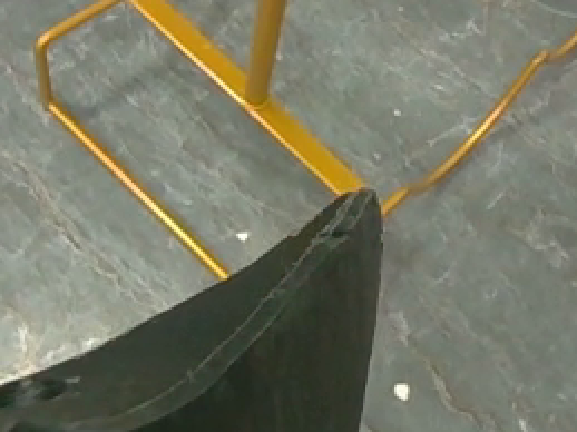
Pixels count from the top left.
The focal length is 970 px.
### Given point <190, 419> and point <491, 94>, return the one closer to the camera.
point <190, 419>

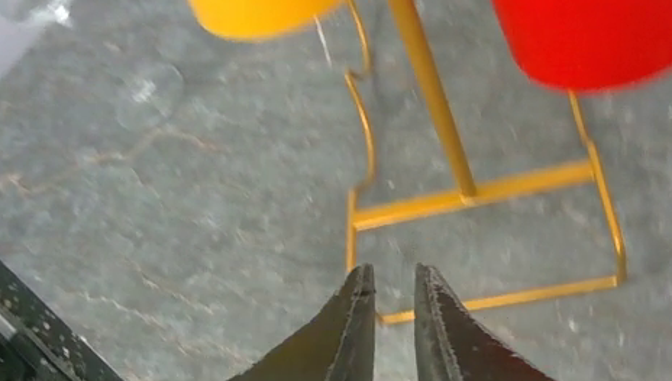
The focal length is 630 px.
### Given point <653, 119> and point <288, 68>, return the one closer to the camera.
point <653, 119>

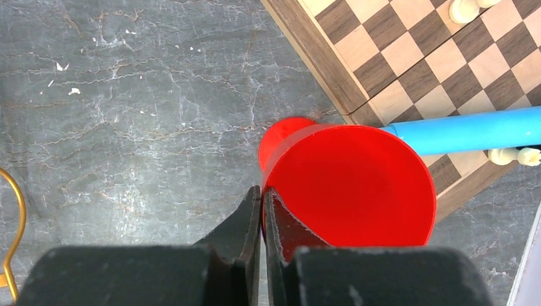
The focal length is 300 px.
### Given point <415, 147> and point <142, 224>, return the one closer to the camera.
point <415, 147>

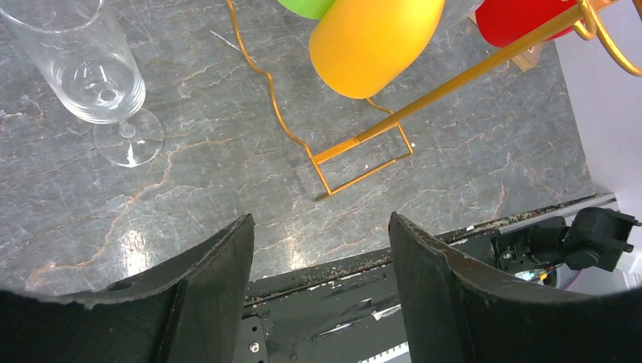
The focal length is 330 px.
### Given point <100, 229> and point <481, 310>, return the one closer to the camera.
point <481, 310>

